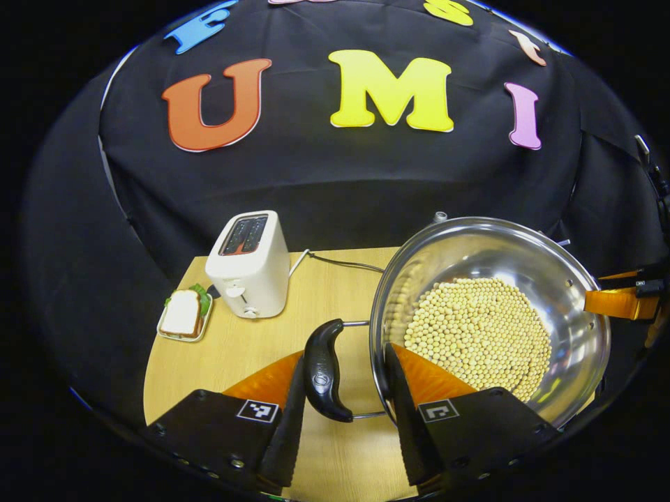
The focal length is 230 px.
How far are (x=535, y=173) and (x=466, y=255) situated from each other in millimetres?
725

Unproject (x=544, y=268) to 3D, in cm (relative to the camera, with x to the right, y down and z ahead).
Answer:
(23.9, 2.2, 17.1)

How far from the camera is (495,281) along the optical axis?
0.20m

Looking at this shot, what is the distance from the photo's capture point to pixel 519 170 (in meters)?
0.52

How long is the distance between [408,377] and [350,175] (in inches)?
21.19

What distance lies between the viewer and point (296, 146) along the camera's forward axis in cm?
47.8

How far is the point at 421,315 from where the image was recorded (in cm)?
19.2

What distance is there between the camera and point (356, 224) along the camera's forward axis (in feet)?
2.10

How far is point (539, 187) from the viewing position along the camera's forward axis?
21.18 inches

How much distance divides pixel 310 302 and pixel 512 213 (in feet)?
2.54

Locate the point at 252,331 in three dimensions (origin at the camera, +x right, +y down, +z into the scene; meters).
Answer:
(-0.166, 0.178, 0.394)

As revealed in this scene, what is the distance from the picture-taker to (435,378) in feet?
0.30

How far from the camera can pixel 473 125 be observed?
0.45 metres

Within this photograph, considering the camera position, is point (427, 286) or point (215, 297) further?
point (215, 297)

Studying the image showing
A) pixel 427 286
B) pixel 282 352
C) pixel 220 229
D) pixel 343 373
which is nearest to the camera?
pixel 427 286

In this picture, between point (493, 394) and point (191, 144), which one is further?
point (191, 144)

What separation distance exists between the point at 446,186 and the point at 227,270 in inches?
24.04
